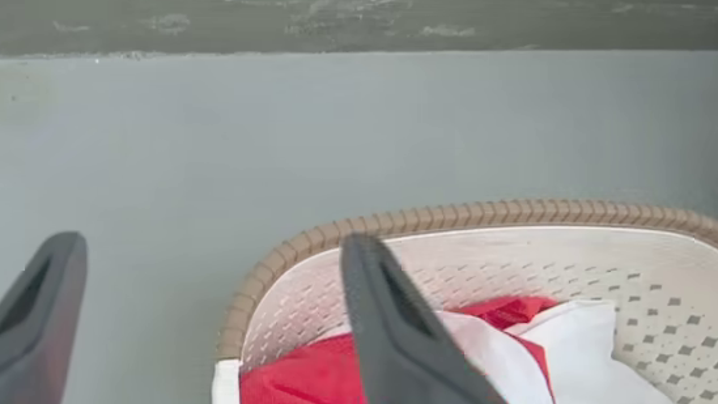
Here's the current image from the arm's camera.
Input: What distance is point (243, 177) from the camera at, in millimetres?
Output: 439 mm
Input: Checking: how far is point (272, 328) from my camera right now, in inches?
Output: 11.6 in
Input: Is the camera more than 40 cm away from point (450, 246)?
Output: No
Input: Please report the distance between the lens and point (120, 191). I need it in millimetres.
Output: 403 mm
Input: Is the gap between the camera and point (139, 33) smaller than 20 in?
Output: Yes
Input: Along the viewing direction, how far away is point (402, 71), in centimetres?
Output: 53.2 cm
